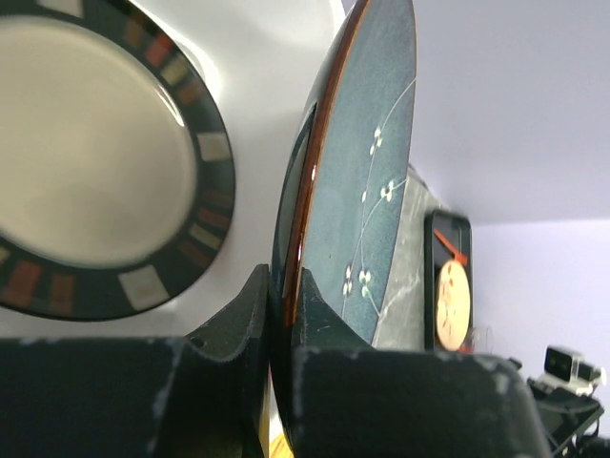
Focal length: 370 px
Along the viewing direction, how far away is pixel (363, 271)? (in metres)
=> 0.251
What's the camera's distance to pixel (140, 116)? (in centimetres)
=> 26.3
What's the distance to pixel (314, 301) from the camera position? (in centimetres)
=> 10.5
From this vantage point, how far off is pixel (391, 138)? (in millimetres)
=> 237
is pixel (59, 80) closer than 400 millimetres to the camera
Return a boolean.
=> True
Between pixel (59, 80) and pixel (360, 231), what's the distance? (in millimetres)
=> 207
